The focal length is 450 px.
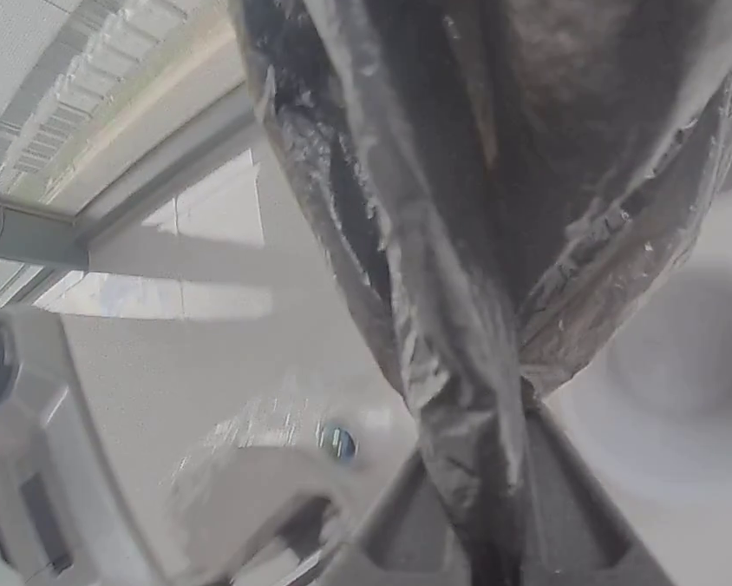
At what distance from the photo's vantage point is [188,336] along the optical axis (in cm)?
109.1

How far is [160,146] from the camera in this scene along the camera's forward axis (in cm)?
114.4

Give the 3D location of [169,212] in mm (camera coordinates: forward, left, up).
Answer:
(1181, 526, 190)

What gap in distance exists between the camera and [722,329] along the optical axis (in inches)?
18.05

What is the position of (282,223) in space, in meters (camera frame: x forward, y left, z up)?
(0.916, 0.170, 0.133)

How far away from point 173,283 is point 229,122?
42.6cm

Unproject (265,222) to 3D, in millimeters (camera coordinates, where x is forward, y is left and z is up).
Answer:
(946, 210, 138)

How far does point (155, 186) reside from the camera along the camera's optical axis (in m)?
1.201

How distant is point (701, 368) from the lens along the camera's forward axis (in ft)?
1.549

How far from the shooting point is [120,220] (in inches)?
53.44

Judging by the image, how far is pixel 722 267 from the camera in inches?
18.01

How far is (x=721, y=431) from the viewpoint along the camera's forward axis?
46.6 cm

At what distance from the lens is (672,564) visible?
1.662 feet

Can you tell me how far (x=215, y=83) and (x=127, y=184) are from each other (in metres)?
0.484
